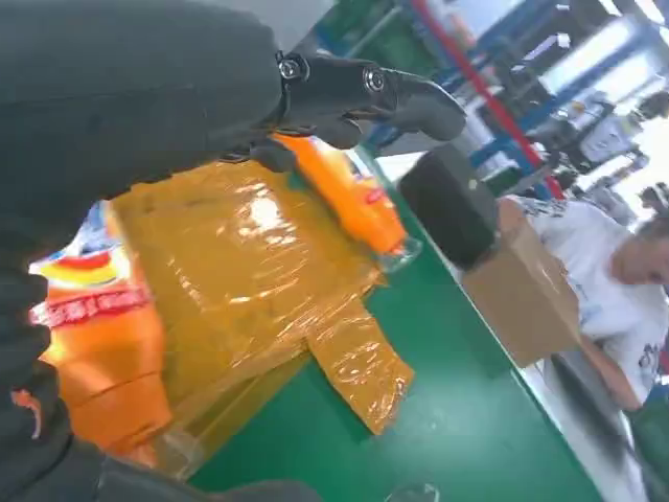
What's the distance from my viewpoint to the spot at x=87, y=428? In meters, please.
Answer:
Roughly 0.220 m.
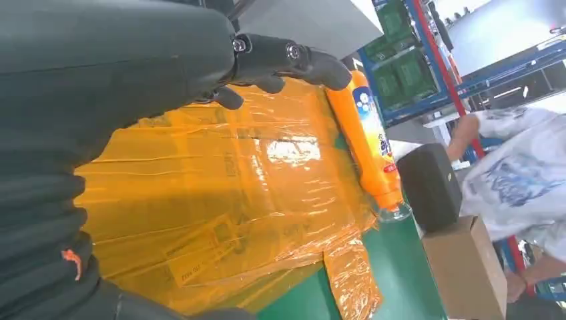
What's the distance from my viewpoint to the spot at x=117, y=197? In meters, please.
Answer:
Roughly 0.216 m.
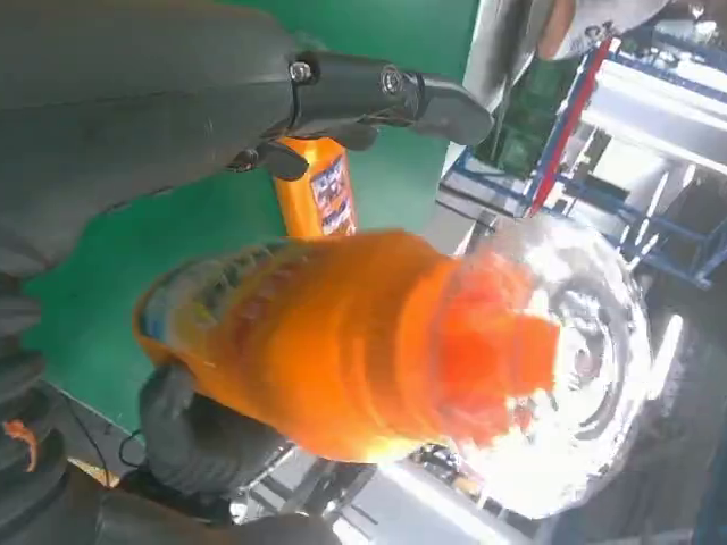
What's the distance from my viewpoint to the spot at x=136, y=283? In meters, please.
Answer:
Roughly 0.425 m.
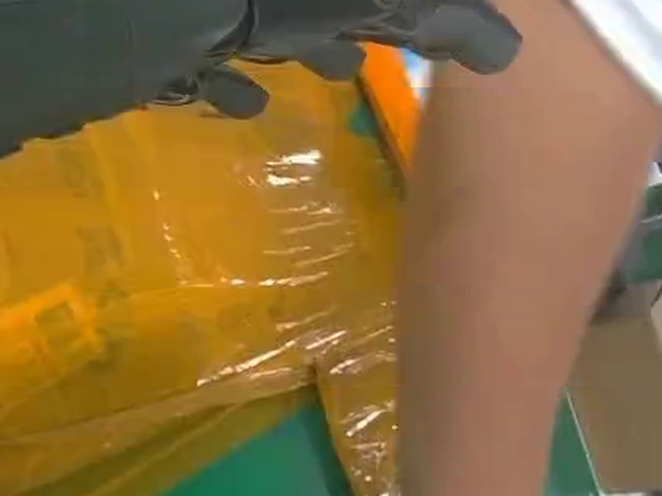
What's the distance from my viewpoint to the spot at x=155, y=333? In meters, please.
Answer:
Roughly 0.337 m.
